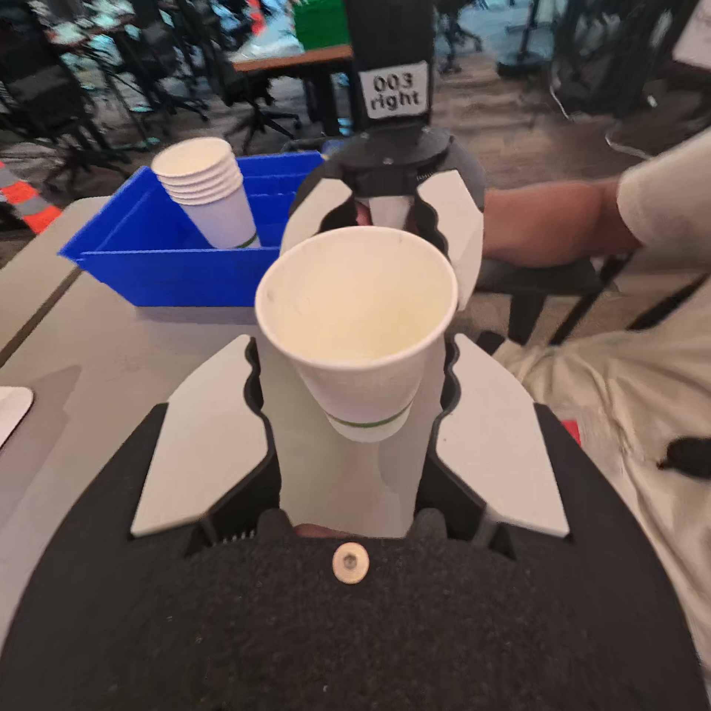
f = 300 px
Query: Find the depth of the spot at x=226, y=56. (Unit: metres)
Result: Approx. 2.128 metres.
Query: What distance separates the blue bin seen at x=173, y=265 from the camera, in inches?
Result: Approx. 13.5 inches.
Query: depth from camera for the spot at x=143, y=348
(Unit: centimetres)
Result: Approx. 38.9 centimetres.
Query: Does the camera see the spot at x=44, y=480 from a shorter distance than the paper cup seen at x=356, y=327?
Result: No.
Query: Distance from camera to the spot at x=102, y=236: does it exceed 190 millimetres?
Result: Yes.
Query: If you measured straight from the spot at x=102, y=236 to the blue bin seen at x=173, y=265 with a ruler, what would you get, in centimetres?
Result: Approx. 15.0 centimetres.
